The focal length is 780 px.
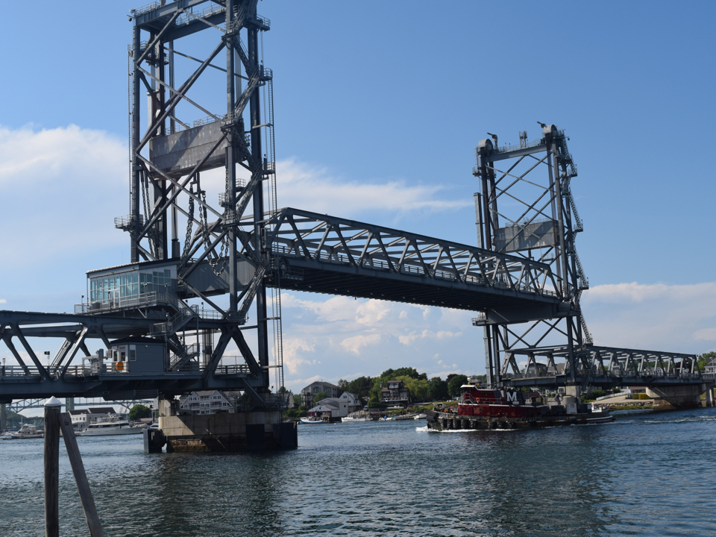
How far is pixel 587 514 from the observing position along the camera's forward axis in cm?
2648

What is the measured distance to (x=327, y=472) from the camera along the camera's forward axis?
44.2 metres

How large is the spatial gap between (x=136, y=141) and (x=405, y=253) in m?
26.2

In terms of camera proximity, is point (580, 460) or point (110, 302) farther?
point (110, 302)

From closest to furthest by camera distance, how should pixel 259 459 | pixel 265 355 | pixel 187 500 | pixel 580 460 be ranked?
1. pixel 187 500
2. pixel 580 460
3. pixel 259 459
4. pixel 265 355

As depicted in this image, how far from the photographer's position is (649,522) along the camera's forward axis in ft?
81.3

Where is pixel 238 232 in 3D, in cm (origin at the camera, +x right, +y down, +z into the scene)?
(-948, -287, 6218)

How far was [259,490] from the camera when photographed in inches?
1435

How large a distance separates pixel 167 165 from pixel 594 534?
179ft

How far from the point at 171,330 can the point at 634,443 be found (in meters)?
33.9

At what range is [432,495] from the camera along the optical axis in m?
32.5

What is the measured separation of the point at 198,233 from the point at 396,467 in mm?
29272

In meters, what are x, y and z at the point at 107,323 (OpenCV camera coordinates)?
(-15.97, 3.49, 50.13)

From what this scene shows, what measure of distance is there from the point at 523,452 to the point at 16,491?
99.5 feet

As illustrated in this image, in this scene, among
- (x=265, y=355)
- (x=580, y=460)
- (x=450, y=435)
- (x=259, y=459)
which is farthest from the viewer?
(x=450, y=435)

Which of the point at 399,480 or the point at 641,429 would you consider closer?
the point at 399,480

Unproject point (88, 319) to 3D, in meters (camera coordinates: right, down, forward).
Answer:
(-16.94, 3.21, 49.52)

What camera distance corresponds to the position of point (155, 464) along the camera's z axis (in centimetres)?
5440

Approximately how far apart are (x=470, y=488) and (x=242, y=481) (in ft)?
40.6

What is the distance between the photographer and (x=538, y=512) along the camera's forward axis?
27466 millimetres

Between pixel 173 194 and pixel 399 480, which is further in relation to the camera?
pixel 173 194

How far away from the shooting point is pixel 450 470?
41.9 m

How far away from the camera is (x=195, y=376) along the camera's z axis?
5726 cm
